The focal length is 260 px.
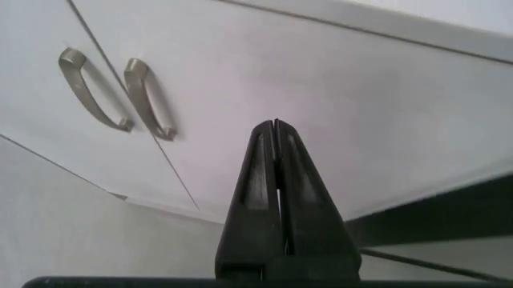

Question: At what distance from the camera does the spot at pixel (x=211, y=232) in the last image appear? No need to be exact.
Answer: 84 centimetres.

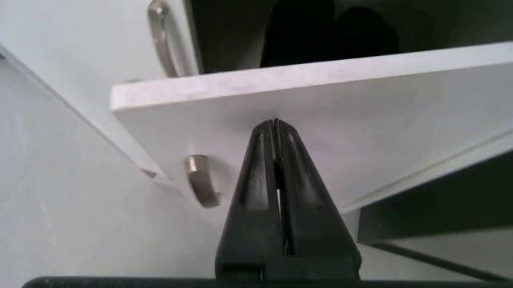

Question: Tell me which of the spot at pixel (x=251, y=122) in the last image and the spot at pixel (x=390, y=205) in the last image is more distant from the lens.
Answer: The spot at pixel (x=390, y=205) in the last image.

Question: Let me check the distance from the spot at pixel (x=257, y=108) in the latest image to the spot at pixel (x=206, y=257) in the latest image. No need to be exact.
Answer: 77 centimetres.

